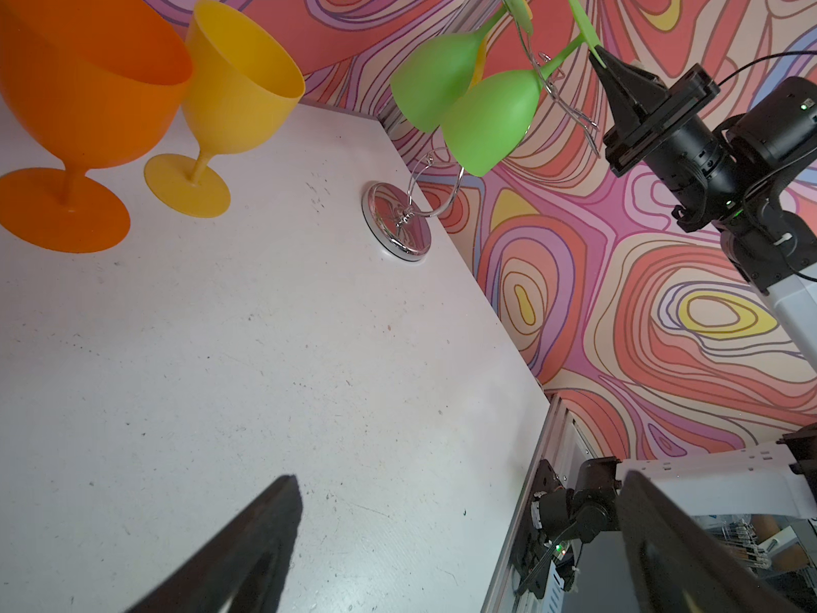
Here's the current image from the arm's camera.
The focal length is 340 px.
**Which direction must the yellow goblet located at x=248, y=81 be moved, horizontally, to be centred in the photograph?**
right

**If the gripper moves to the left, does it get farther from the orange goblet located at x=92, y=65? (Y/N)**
N

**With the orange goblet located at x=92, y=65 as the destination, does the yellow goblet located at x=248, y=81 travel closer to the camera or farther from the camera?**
closer

